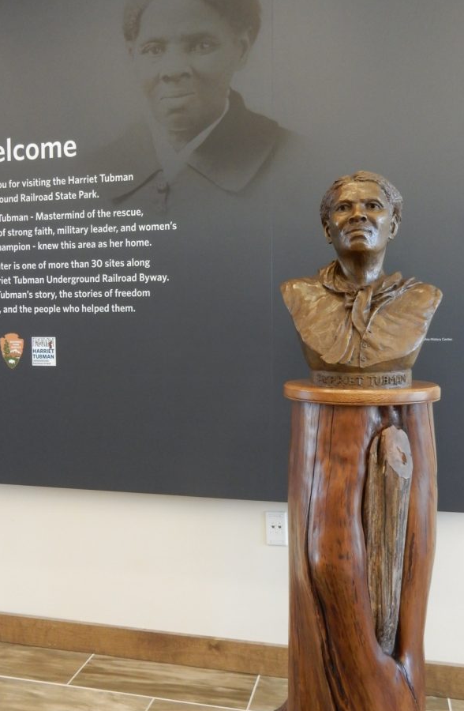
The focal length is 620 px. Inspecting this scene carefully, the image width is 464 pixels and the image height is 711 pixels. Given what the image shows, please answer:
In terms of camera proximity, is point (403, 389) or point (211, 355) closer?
point (403, 389)

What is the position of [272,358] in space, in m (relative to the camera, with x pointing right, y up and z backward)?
(0.15, -0.01, -2.24)

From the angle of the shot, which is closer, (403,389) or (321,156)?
(403,389)

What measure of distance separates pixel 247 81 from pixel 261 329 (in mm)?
868

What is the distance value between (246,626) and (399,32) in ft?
7.15

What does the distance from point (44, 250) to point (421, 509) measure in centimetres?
171

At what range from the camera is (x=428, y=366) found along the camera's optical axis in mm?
2116

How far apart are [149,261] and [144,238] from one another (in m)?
0.08

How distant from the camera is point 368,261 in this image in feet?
4.99

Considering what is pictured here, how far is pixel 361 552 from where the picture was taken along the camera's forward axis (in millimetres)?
1421

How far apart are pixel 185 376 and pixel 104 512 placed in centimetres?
67

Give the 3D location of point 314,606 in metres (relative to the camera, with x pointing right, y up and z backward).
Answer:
(0.20, -0.60, -1.47)

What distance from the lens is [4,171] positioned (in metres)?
2.45

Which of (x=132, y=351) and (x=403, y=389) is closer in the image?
(x=403, y=389)

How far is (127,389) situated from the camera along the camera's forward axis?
237 centimetres

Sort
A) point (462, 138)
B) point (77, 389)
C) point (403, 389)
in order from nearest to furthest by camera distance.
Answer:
1. point (403, 389)
2. point (462, 138)
3. point (77, 389)

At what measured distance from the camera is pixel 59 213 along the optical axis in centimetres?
240

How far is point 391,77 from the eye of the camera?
6.86ft

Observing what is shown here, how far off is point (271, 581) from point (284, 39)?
1946 millimetres

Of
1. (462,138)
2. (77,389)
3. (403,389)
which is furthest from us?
(77,389)

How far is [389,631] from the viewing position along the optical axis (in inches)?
57.2

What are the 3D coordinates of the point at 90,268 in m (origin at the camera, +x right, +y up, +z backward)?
(-0.54, 0.33, -2.37)

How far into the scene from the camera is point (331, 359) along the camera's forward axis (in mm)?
1470
